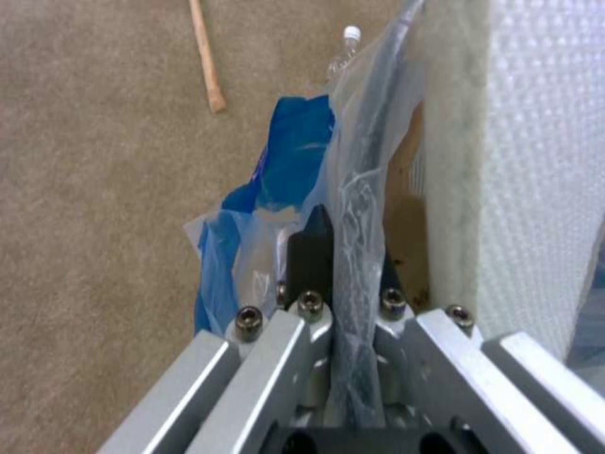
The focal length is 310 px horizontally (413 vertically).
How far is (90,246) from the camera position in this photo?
1.249ft

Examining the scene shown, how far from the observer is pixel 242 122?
503mm

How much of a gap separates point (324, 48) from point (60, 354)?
561 mm

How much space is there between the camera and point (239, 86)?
20.79 inches

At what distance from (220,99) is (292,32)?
0.685 feet

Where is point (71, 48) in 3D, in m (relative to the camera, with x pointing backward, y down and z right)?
(-0.474, -0.210, -0.362)

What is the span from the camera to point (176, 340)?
0.368 metres

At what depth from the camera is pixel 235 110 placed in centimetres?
50.9

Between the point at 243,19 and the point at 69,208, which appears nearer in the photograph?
the point at 69,208

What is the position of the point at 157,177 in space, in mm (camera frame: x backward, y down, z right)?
(-434, -54, -206)

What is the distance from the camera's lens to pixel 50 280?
357 mm

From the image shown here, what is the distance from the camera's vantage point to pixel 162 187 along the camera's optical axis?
431 mm

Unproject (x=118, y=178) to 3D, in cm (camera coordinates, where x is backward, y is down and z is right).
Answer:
(-42.0, -5.2, -25.4)

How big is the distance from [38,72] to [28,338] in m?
0.301

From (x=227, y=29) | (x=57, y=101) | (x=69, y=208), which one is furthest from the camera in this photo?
(x=227, y=29)

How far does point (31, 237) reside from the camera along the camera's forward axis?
36.8cm

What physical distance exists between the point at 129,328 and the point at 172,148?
0.664ft

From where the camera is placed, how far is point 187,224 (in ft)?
1.376

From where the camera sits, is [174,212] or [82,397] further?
[174,212]

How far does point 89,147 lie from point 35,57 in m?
0.150

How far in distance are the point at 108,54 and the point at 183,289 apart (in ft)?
1.074

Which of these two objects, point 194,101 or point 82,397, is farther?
point 194,101

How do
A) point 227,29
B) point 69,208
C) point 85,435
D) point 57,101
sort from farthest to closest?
point 227,29
point 57,101
point 69,208
point 85,435
